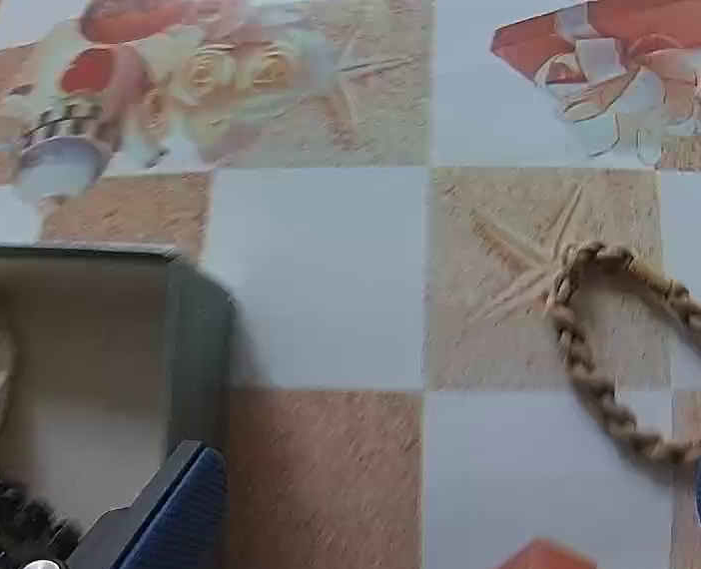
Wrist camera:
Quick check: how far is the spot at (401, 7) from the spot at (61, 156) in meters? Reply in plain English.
Straight-line distance, the spot at (401, 7) to the spot at (61, 156): 0.129 m.
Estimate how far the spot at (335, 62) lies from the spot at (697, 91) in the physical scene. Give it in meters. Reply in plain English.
A string stretched from the spot at (697, 91) to the spot at (335, 62) would measure 0.116 m.
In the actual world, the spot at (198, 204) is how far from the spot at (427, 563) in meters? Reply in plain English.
The spot at (198, 204) and the spot at (427, 563) sit about 0.122 m from each other.
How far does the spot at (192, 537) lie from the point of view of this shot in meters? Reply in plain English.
The camera is separated from the spot at (192, 537) by 0.099 m.
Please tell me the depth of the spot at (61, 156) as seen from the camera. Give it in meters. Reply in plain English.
The spot at (61, 156) lies at roughly 0.201 m from the camera.
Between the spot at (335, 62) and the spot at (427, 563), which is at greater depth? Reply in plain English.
Comparing how far the spot at (335, 62) and the spot at (427, 563) are from the camera, the farther is the spot at (335, 62).
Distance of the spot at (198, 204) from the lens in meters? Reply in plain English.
Relative to the camera, the spot at (198, 204) sits at a depth of 0.184 m.
